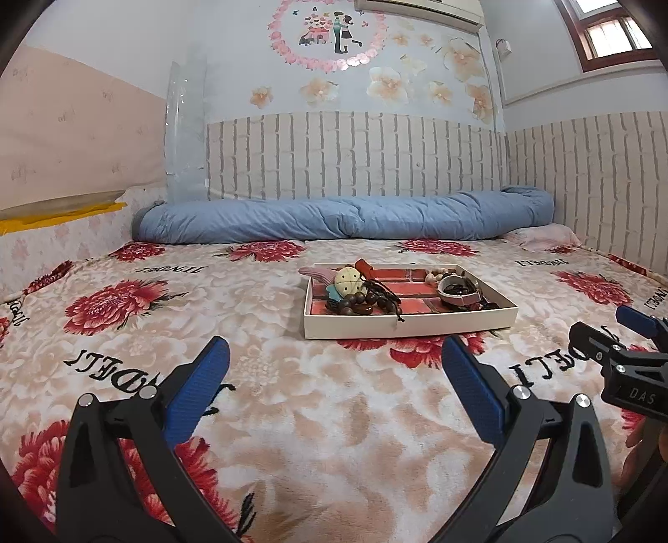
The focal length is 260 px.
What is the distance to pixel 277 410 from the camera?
0.209 m

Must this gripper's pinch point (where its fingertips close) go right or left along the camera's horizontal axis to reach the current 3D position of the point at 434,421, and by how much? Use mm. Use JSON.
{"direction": "right", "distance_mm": 90}

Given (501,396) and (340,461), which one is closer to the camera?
(501,396)

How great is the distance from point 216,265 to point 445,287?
0.565 metres

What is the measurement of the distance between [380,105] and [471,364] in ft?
4.863

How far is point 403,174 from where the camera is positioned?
133.7cm

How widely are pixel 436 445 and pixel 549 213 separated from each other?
1.273 meters

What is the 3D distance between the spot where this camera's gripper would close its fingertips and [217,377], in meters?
0.062

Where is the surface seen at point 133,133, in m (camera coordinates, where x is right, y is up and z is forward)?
(-0.953, 0.631, 0.828)

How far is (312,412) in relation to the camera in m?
0.211

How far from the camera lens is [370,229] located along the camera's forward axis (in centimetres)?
95.9

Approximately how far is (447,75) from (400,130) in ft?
1.795

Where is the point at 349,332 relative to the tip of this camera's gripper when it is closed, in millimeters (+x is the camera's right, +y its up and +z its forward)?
(20, -51, 195)

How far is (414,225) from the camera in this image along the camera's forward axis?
95.7cm

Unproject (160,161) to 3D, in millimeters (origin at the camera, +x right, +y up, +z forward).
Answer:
(-950, 572, 1097)

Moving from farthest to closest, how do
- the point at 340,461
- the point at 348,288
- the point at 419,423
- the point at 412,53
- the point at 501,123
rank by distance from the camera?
the point at 501,123
the point at 412,53
the point at 348,288
the point at 419,423
the point at 340,461

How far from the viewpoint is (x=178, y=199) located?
4.202 feet

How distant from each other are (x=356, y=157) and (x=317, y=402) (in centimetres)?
130.3

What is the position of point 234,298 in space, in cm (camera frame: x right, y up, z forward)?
(-18.3, -6.0, 45.2)

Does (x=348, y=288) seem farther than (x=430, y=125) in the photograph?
No

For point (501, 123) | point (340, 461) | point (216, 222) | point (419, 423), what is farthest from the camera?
point (501, 123)

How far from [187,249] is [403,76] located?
1.445m

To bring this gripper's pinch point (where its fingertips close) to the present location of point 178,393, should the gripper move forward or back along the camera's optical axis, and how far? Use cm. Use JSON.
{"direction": "back", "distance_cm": 6.5}

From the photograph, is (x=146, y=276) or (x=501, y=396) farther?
(x=146, y=276)

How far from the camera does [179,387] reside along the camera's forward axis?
0.068m

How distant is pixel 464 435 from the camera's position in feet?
0.538

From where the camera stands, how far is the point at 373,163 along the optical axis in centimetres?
131.7
